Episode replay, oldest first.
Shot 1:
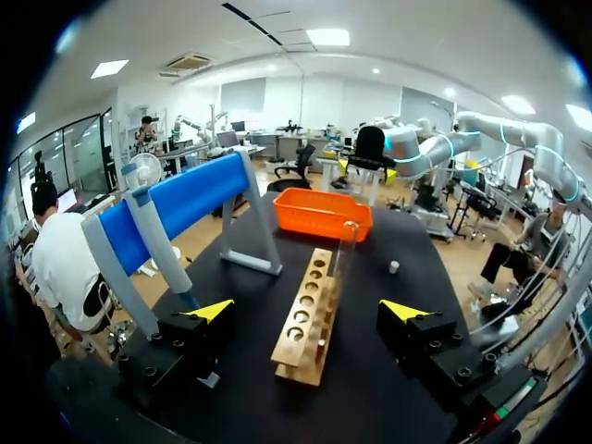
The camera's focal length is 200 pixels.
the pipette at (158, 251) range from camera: 15.2 centimetres
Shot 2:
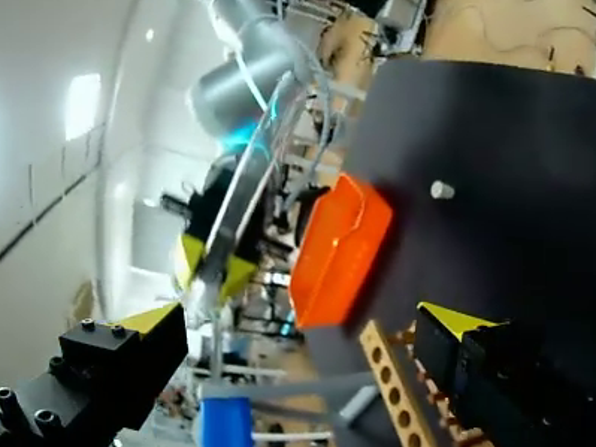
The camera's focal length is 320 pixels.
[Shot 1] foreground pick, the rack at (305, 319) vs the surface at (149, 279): The rack at (305, 319)
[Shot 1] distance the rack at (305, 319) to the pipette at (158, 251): 21.6 centimetres
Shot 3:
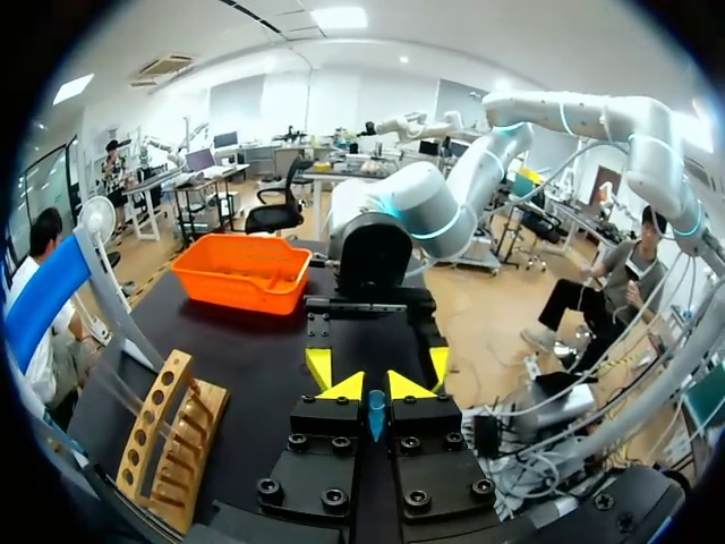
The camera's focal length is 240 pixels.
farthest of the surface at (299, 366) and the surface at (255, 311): The surface at (255, 311)
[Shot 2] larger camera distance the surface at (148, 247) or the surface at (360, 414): The surface at (148, 247)
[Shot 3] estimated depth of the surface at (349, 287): 24.9 centimetres
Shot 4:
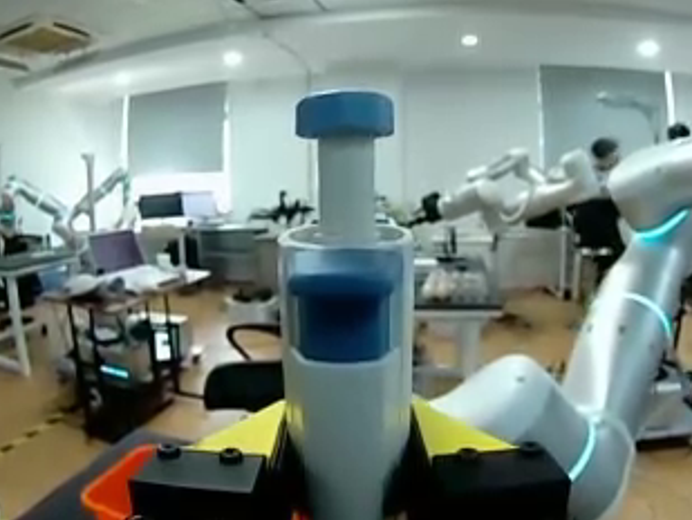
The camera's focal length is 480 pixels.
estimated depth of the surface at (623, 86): 450.1 centimetres
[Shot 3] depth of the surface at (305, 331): 40.5 centimetres
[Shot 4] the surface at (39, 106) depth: 456.0 centimetres
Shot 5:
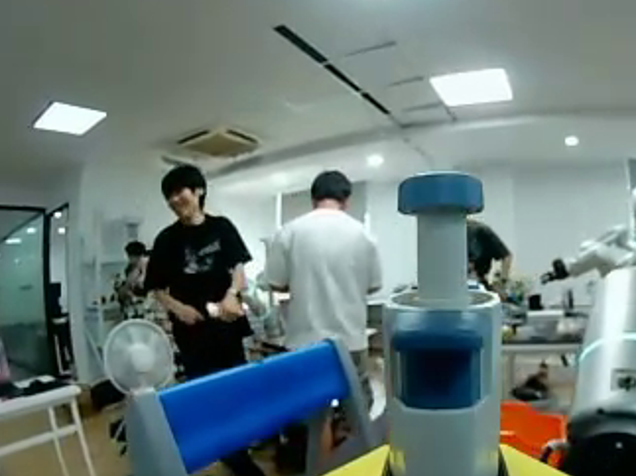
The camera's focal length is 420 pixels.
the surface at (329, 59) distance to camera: 283.3 centimetres
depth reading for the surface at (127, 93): 301.6 centimetres
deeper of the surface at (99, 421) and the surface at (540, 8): The surface at (99, 421)
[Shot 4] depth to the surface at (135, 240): 237.1 centimetres
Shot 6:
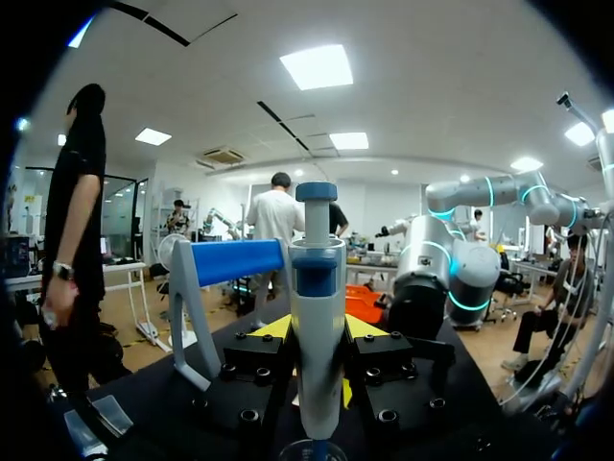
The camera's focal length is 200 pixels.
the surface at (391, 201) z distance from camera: 519.0 centimetres
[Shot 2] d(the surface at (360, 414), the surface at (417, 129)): 50.1 centimetres
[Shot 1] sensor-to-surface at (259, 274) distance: 44.1 centimetres
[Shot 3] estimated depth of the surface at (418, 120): 206.2 centimetres
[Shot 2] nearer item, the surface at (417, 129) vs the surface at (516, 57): The surface at (417, 129)
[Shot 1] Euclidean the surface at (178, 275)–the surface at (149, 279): 167.3 centimetres
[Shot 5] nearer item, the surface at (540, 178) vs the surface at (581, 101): The surface at (581, 101)
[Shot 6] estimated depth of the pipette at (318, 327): 8.5 centimetres
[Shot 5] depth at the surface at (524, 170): 497.7 centimetres
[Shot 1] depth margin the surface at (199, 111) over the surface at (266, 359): 405.8 centimetres
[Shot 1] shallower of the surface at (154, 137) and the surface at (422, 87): The surface at (154, 137)
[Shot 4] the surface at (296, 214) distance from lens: 468.8 centimetres
